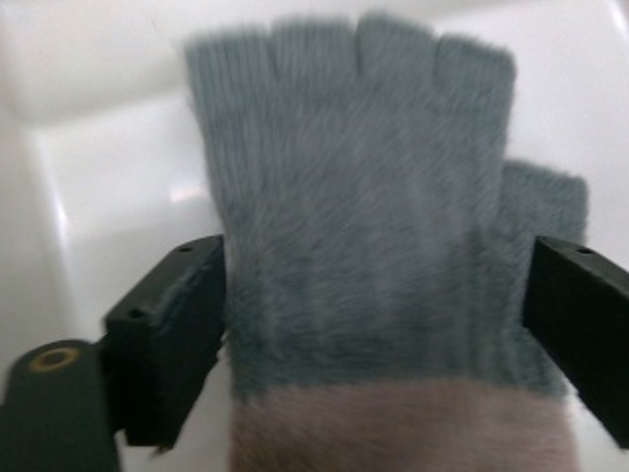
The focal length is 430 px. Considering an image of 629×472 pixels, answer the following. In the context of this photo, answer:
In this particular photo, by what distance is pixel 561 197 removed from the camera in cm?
12.4

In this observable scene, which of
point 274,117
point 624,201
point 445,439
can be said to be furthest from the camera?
point 624,201

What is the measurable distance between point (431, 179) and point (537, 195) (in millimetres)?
36

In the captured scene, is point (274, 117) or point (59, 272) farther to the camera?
point (59, 272)

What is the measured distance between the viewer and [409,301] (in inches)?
4.04

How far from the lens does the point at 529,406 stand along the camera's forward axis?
9.7cm

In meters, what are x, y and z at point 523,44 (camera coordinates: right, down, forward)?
(0.075, -0.068, 0.147)

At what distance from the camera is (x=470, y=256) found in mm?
108

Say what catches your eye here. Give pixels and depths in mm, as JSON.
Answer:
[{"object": "grey fingerless glove", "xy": [366, 219], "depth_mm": 108}]

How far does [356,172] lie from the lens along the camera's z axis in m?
0.113

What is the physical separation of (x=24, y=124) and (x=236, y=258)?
0.098 metres

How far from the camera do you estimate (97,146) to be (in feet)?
0.479

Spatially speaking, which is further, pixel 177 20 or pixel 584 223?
pixel 177 20

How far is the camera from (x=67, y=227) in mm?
143

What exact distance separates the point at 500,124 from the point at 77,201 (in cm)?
13.8

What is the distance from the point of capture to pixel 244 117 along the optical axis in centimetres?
11.5

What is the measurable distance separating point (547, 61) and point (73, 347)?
0.163 m

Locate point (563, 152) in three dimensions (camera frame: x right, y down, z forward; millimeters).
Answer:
(86, -29, 141)
